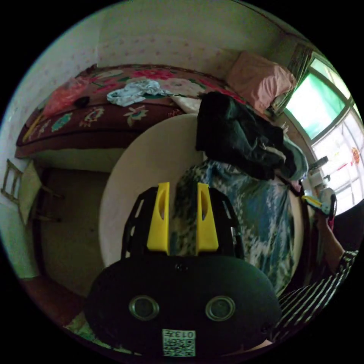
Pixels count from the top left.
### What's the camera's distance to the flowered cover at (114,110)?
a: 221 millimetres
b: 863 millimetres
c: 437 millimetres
c

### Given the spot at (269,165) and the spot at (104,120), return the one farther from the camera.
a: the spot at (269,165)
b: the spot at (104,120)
b

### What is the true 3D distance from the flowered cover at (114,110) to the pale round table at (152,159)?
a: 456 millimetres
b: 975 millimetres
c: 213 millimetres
a

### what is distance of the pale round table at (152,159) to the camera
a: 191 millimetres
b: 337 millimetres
b

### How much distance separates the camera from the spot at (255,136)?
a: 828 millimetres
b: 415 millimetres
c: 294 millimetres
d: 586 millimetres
c

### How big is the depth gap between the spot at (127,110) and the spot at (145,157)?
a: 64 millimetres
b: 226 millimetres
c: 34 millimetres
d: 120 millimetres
d

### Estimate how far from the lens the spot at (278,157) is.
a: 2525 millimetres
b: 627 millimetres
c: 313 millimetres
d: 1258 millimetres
c

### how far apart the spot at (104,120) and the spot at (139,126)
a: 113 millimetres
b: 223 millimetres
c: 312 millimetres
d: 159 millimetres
b

